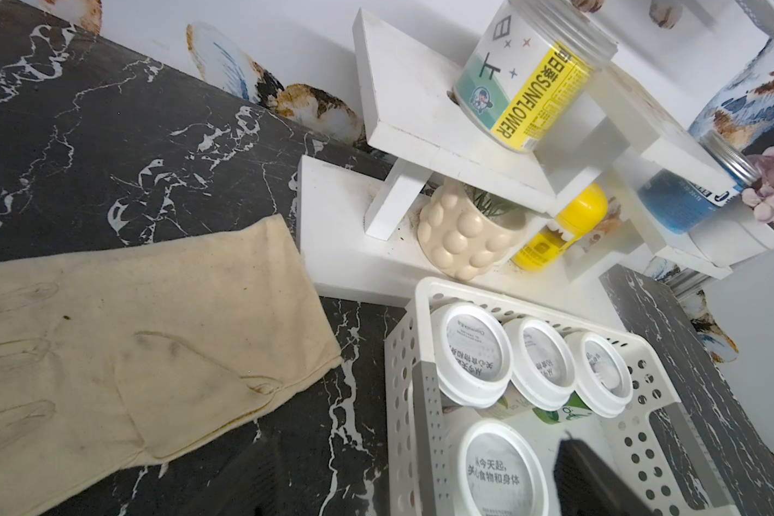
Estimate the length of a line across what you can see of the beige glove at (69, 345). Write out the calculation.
Real size ≈ 12.5 cm
Opposite edges: (30, 259), (126, 467)
Apparent size = √((126 − 30)² + (467 − 259)²) = 229 px
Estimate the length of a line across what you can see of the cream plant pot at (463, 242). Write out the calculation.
Real size ≈ 9.7 cm
Opposite edges: (420, 213), (506, 252)
Apparent size = √((506 − 420)² + (252 − 213)²) = 94 px
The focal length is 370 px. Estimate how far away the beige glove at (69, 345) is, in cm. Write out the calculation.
Depth = focal length × real size / apparent size = 370 × 12.5 / 229 = 20.2 cm
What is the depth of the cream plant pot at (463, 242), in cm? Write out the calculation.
Depth = focal length × real size / apparent size = 370 × 9.7 / 94 = 38.2 cm
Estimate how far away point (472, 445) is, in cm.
21.9
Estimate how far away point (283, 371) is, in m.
0.25
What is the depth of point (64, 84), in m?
0.30
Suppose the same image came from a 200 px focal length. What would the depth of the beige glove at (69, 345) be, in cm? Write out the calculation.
Depth = focal length × real size / apparent size = 200 × 12.5 / 229 = 10.9 cm
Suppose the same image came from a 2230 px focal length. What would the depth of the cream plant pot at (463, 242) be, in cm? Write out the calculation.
Depth = focal length × real size / apparent size = 2230 × 9.7 / 94 = 230.1 cm
